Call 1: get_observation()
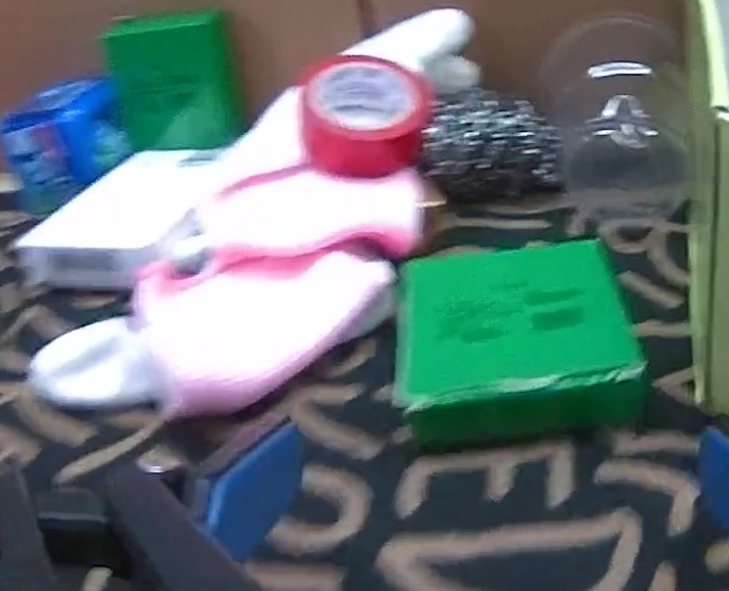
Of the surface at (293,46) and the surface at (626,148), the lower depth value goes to the surface at (626,148).
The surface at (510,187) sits 26.9 centimeters from the camera.
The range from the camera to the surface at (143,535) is 8.0 centimeters.
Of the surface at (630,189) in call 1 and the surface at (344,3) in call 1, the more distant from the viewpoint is the surface at (344,3) in call 1.
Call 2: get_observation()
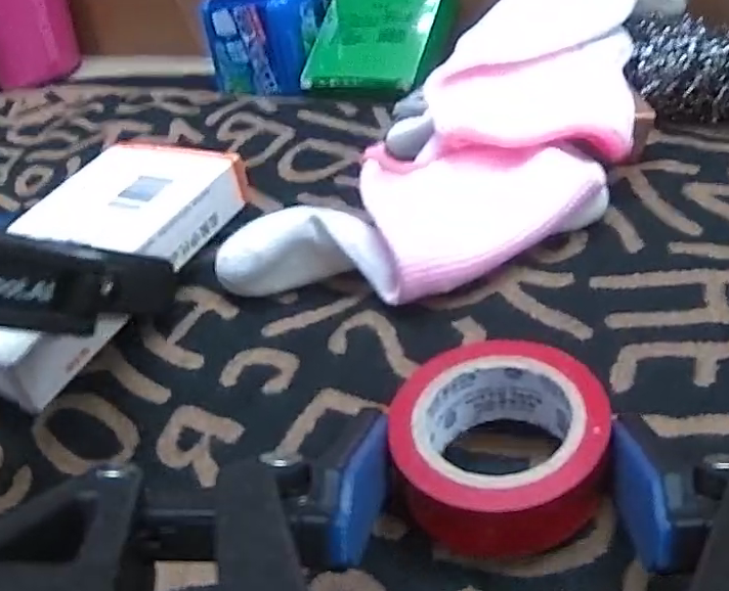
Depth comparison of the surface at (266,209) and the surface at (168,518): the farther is the surface at (266,209).
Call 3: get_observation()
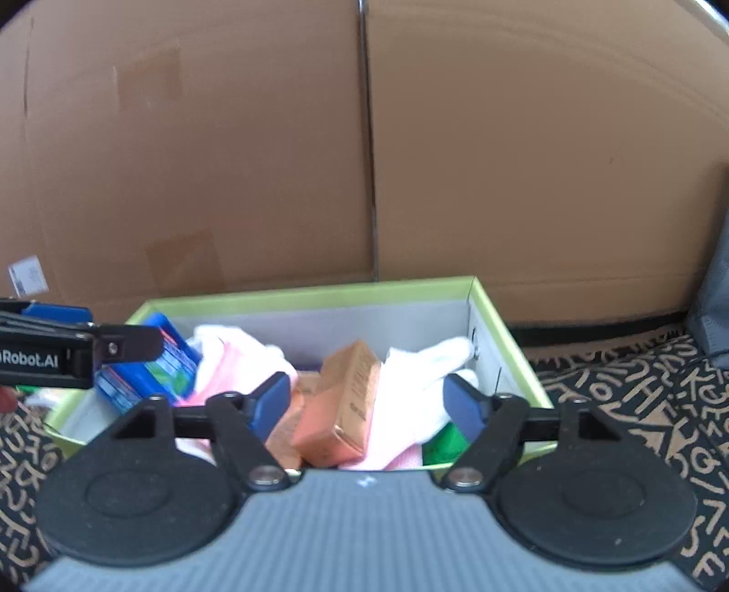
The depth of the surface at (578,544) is 3.4 centimeters.
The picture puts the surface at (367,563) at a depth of 3.8 centimeters.
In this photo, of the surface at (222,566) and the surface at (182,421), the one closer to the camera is the surface at (222,566).
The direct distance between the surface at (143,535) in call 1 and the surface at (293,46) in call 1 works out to 26.6 centimeters.
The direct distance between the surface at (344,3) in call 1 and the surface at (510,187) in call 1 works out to 10.3 centimeters.
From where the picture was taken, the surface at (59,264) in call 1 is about 28.3 centimeters away.
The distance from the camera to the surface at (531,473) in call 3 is 5.4 centimeters.
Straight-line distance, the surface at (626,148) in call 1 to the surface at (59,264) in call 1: 21.3 centimeters.
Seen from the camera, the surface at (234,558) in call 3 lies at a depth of 3.6 centimeters.
